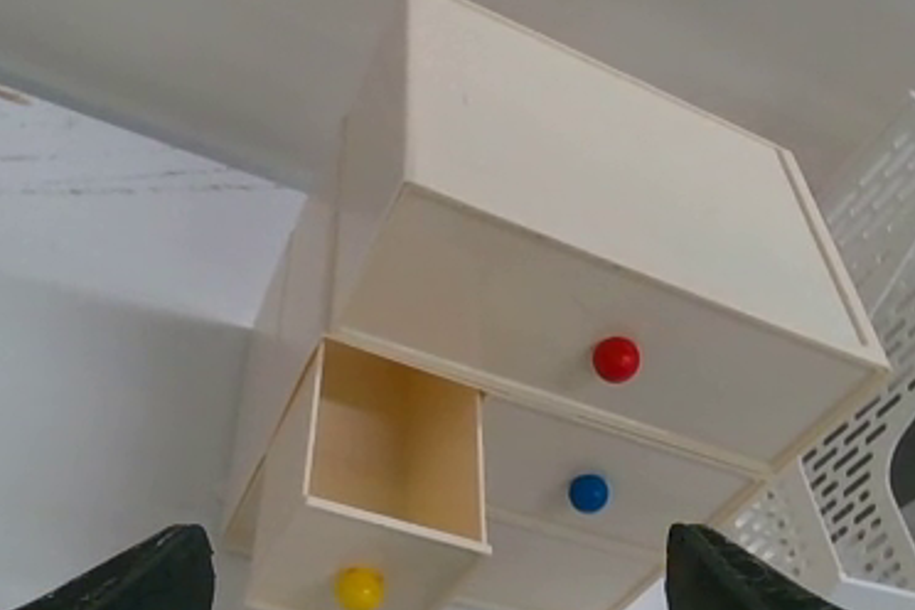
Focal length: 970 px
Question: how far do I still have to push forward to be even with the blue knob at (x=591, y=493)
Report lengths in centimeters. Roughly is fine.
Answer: 18 centimeters

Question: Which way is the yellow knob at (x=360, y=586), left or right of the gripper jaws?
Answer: left

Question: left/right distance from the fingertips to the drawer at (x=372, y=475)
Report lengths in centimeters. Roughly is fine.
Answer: left: 4 centimeters

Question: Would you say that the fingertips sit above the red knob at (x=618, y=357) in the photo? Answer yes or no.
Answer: no

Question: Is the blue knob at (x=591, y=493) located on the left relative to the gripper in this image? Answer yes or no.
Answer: no

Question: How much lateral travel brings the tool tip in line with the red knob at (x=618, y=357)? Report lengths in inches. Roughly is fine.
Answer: right: 3 inches

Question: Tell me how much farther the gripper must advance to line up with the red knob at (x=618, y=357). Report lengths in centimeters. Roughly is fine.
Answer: 19 centimeters

